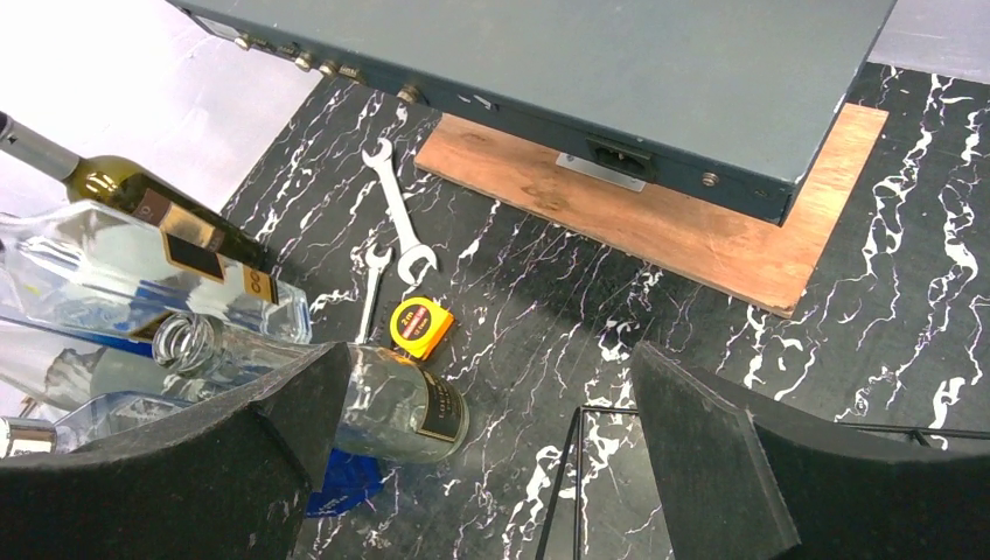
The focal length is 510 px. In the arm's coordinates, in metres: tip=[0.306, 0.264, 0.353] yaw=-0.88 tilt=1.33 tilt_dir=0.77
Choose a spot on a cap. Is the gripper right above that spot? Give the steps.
Cap: at (26, 434)
Going straight down, the gripper lands at: (604, 461)
Gap right in the picture ≈ -0.237 m
Gap up in the picture ≈ -0.008 m (measured in the arm's xy plane; from this camera angle, the point appears above the landing spot)
Picture right, in the arm's axes = (cos(yaw), sin(yaw)) = (cos(-0.88), sin(-0.88)) = (0.637, -0.771)
Picture up, in the arm's axes = (-sin(yaw), cos(yaw)) = (0.771, 0.637)
Move = gap right * picture right + gap up * picture up = -0.237 * (0.637, -0.771) + (-0.008) * (0.771, 0.637) = (-0.157, 0.178) m
New position = tip + move = (0.306, 0.264) + (-0.157, 0.178) = (0.149, 0.442) m
Length of the move = sqrt((-0.157)^2 + 0.178^2) = 0.237 m
Lined up (within 0.02 m)? 0.237 >= 0.02, so no
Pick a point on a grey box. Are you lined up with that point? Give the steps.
Grey box: at (682, 90)
Going straight down, the gripper lands at: (604, 461)
Gap right in the picture ≈ 0.077 m
Gap up in the picture ≈ 0.106 m
Picture right, in the arm's axes = (cos(yaw), sin(yaw)) = (cos(-0.88), sin(-0.88)) = (0.637, -0.771)
Picture up, in the arm's axes = (-sin(yaw), cos(yaw)) = (0.771, 0.637)
Move = gap right * picture right + gap up * picture up = 0.077 * (0.637, -0.771) + 0.106 * (0.771, 0.637) = (0.131, 0.008) m
New position = tip + move = (0.306, 0.264) + (0.131, 0.008) = (0.437, 0.272) m
Length of the move = sqrt(0.131^2 + 0.008^2) = 0.131 m
Lined up (within 0.02 m)? 0.131 >= 0.02, so no
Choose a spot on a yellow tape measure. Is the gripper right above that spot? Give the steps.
Yellow tape measure: at (420, 321)
Going straight down, the gripper lands at: (604, 461)
Gap right in the picture ≈ -0.169 m
Gap up in the picture ≈ 0.142 m
Picture right, in the arm's axes = (cos(yaw), sin(yaw)) = (cos(-0.88), sin(-0.88)) = (0.637, -0.771)
Picture up, in the arm's axes = (-sin(yaw), cos(yaw)) = (0.771, 0.637)
Move = gap right * picture right + gap up * picture up = -0.169 * (0.637, -0.771) + 0.142 * (0.771, 0.637) = (0.002, 0.221) m
New position = tip + move = (0.306, 0.264) + (0.002, 0.221) = (0.308, 0.485) m
Length of the move = sqrt(0.002^2 + 0.221^2) = 0.221 m
Lined up (within 0.02 m)? 0.221 >= 0.02, so no
